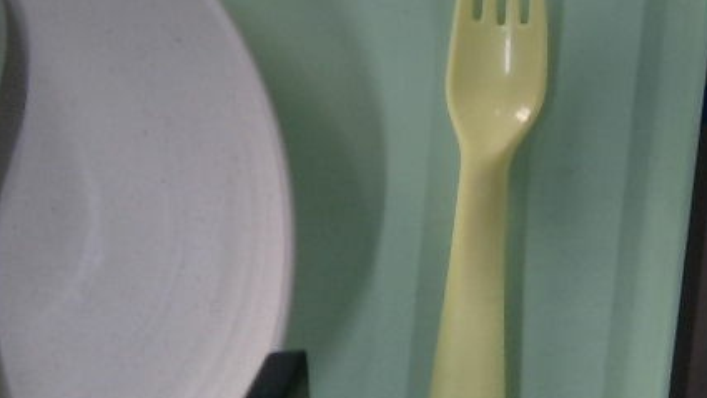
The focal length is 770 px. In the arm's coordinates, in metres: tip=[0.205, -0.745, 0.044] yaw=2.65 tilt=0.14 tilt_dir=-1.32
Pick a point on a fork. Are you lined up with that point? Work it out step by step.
Fork: at (494, 72)
Spot straight below the gripper: (530, 313)
Error right in the picture ≈ -0.008 m
Error up in the picture ≈ 0.063 m
Picture right, in the arm's axes = (cos(yaw), sin(yaw)) = (cos(2.65), sin(2.65)) = (-0.882, 0.472)
Picture up, in the arm's axes = (-sin(yaw), cos(yaw)) = (-0.472, -0.882)
Move = error right × picture right + error up × picture up = -0.008 × (-0.882, 0.472) + 0.063 × (-0.472, -0.882) = (-0.023, -0.059) m
New position = tip + move = (0.205, -0.745) + (-0.023, -0.059) = (0.182, -0.804) m
Distance to move = √((-0.023)² + (-0.059)²) = 0.063 m
Lined up (within 0.02 m)? 0.063 ≥ 0.02, so no
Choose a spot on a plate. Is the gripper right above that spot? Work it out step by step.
Plate: at (137, 223)
Spot straight below the gripper: (530, 313)
Error right in the picture ≈ -0.104 m
Error up in the picture ≈ 0.025 m
Picture right, in the arm's axes = (cos(yaw), sin(yaw)) = (cos(2.65), sin(2.65)) = (-0.882, 0.472)
Picture up, in the arm's axes = (-sin(yaw), cos(yaw)) = (-0.472, -0.882)
Move = error right × picture right + error up × picture up = -0.104 × (-0.882, 0.472) + 0.025 × (-0.472, -0.882) = (0.080, -0.071) m
New position = tip + move = (0.205, -0.745) + (0.080, -0.071) = (0.285, -0.816) m
Distance to move = √(0.080² + (-0.071)²) = 0.107 m
Lined up (within 0.02 m)? 0.107 ≥ 0.02, so no
